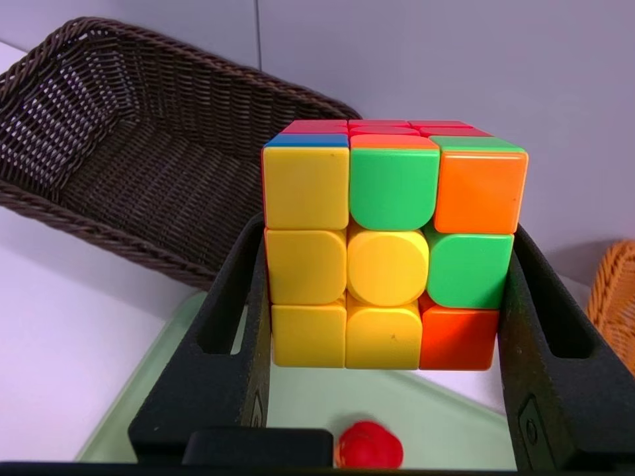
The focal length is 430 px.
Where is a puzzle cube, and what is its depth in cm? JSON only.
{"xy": [387, 253], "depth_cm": 10.6}
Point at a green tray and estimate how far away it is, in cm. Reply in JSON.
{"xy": [452, 434], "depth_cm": 34.8}
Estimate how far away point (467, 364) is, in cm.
11.8
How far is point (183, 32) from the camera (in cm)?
38.4
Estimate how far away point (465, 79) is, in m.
0.312
